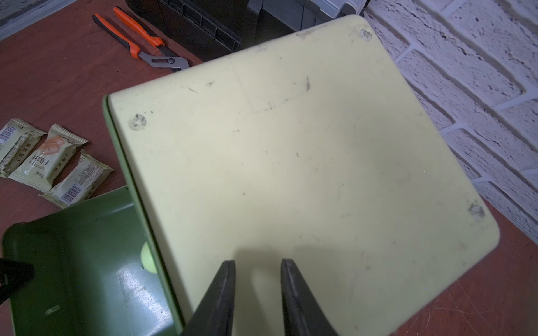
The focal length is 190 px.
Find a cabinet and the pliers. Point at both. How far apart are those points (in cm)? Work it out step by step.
Cabinet: pixel (291, 145), depth ≈ 12.0 cm
Pliers: pixel (135, 50), depth ≈ 34.8 cm
Offset in the image plane ≈ 31.3 cm
Depth offset = 34.8 - 12.0 = 22.8 cm
Straight-line distance = √(offset in the image plane² + depth offset²) = √(31.3² + 22.8²) = 38.7 cm
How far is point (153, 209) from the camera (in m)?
0.10
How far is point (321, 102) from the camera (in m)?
0.13
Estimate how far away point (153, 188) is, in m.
0.10
